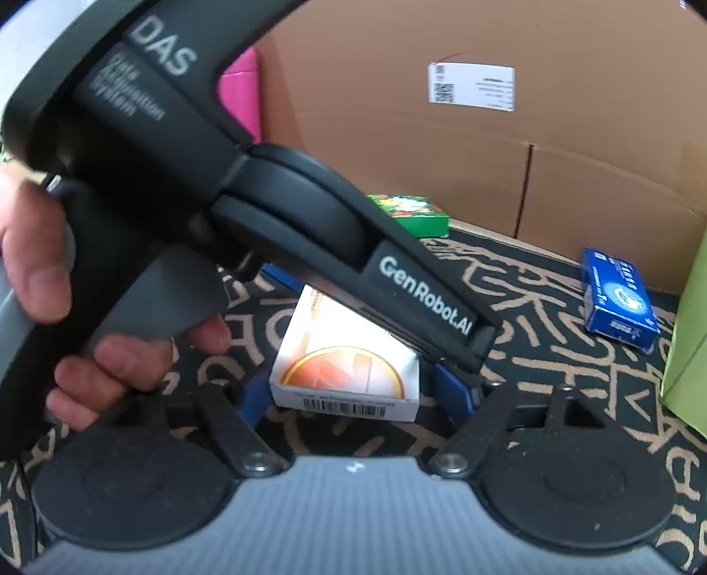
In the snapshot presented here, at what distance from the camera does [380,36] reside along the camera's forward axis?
21.4 centimetres

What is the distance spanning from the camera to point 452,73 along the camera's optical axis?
0.672 feet

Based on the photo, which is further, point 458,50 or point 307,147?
point 307,147

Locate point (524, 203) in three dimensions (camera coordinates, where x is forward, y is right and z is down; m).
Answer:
(0.234, 0.135, -0.082)

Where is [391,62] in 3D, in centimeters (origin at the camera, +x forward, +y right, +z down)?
(22.5, 2.9, -20.5)

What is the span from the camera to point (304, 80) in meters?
0.279

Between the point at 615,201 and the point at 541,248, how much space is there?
7.9cm

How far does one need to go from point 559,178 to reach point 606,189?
3.9 cm

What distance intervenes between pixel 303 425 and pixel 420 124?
245 millimetres

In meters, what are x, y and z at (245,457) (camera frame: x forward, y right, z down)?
(0.061, -0.023, 0.032)

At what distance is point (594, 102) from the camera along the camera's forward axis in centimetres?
15.5

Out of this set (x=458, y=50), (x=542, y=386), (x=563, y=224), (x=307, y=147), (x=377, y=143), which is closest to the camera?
(x=542, y=386)

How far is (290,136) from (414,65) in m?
0.167

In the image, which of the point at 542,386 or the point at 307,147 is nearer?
the point at 542,386

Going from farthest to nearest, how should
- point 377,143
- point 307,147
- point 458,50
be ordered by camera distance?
point 307,147 → point 377,143 → point 458,50

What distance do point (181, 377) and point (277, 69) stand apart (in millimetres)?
322

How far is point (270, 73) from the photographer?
29.6 centimetres

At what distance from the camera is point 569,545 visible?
0.033 meters

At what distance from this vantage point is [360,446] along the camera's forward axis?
0.138 metres

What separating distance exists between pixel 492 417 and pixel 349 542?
5.2 centimetres

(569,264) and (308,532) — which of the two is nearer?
(308,532)

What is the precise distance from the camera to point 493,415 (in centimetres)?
7.9

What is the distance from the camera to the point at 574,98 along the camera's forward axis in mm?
163
